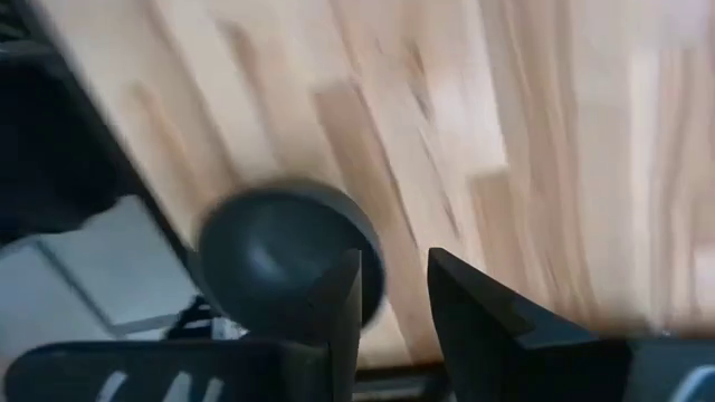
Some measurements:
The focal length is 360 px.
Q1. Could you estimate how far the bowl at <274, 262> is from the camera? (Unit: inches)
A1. It's about 13 in away.

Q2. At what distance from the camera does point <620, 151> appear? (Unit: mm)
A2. Somewhere near 266 mm.

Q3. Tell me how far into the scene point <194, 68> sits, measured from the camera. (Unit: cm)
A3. Its depth is about 30 cm.

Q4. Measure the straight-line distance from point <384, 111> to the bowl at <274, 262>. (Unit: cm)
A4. Somewhere around 16 cm.

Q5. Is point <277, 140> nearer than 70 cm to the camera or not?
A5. Yep

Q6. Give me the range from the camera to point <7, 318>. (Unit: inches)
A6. Close to 57 in.

